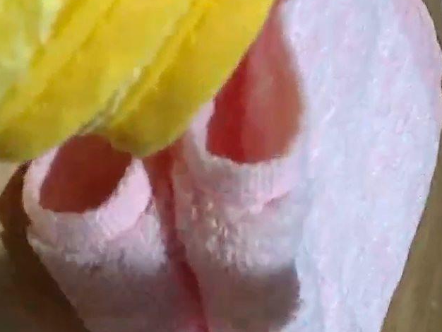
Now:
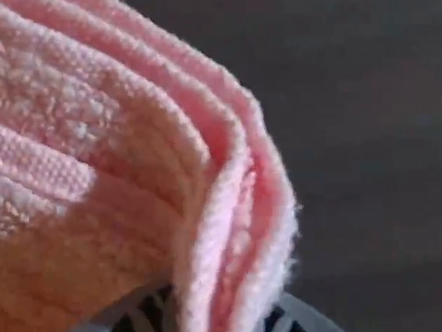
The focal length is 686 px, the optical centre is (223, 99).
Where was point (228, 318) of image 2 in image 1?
moved
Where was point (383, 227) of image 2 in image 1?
out of view
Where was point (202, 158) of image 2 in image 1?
moved
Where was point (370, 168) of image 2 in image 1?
out of view
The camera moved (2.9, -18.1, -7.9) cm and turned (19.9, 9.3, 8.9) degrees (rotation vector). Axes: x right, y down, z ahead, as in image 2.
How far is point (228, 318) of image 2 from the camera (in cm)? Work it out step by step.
Match in image 1: it moved, so can't triangulate
Depth ≈ 10.9 cm
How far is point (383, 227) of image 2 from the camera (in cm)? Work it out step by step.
Match in image 1: out of view, so can't triangulate
Depth ≈ 107.3 cm
